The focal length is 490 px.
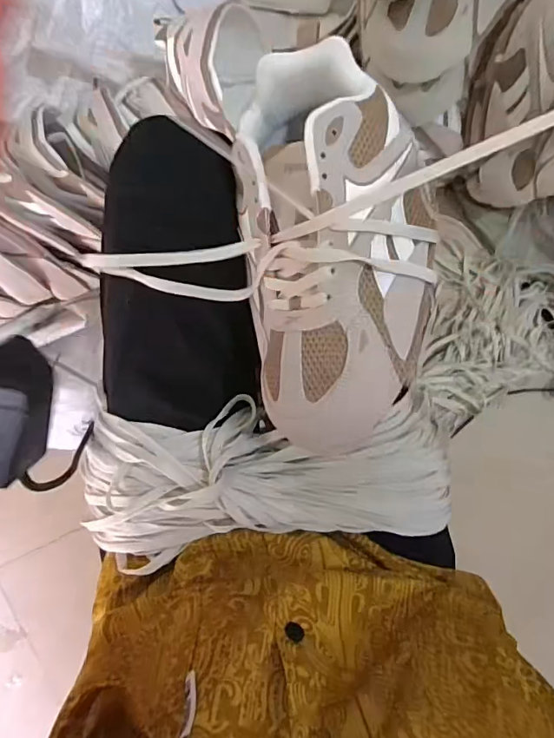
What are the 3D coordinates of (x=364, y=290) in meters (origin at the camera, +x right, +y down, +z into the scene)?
(0.054, -0.048, 0.299)

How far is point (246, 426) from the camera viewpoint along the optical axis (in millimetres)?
398

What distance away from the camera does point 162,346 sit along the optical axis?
0.35 meters

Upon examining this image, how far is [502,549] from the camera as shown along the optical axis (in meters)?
0.82

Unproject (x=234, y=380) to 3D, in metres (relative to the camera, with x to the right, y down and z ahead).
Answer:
(-0.035, 0.009, 0.394)

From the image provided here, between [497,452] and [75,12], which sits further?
[497,452]

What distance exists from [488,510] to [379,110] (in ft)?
2.42

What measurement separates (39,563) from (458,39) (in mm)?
928

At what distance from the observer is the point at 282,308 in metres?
0.32

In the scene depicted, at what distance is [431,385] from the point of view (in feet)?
2.24

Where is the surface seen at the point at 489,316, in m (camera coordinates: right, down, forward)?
(0.314, -0.078, 0.720)

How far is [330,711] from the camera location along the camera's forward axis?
26.0 cm

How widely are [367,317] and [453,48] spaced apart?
1.283ft

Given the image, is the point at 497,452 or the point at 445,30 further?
the point at 497,452

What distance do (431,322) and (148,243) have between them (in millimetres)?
497

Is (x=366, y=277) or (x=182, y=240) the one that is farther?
(x=182, y=240)

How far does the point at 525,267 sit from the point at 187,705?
70.3 cm

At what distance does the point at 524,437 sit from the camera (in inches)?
32.05

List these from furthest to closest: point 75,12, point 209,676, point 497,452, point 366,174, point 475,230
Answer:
1. point 497,452
2. point 475,230
3. point 75,12
4. point 366,174
5. point 209,676

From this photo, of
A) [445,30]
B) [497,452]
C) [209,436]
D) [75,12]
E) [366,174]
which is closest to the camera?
[366,174]

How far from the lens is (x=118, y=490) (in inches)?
14.57

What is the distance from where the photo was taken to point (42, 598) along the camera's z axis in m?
0.80

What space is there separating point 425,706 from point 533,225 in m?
0.65
